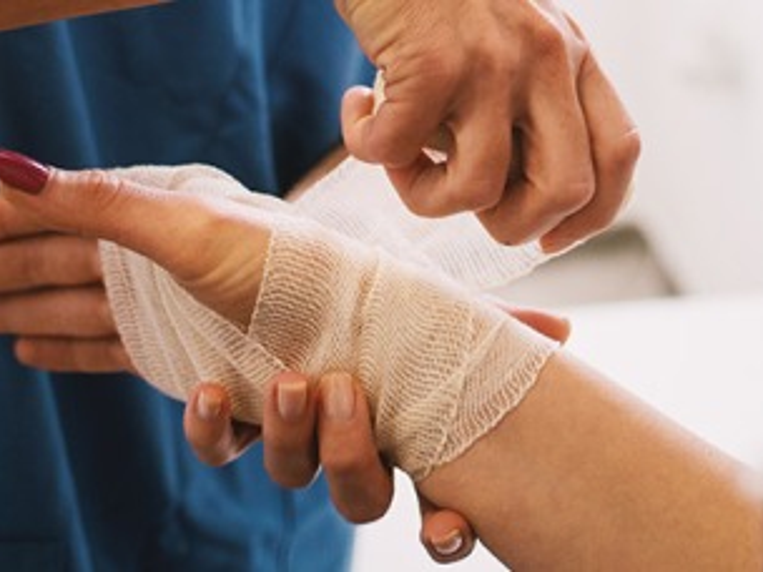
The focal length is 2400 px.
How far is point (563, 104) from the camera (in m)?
0.66
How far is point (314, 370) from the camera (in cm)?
69.1
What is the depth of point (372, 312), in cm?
68.0
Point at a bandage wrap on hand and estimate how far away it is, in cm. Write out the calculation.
Location: (345, 312)
Edge pixels: (104, 267), (550, 352)
Size in the image = √((550 − 104)² + (352 − 267)²) = 454 px
Real size ≈ 13.0 cm
Distance = focal length × real size ÷ size in the image = 2400 × 13.0 ÷ 454 = 68.7 cm
